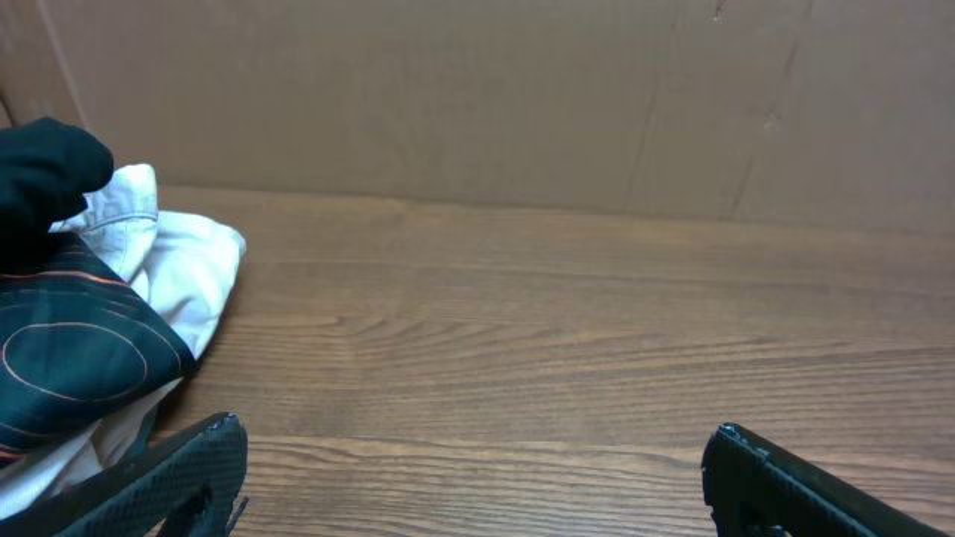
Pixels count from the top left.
Estimate depth: the black garment at (x=94, y=351).
A. 206 mm
B. 404 mm
C. 792 mm
Answer:
A
Is the black garment at (x=94, y=351) to the gripper's left or to its right?
A. left
B. right
Answer:
A
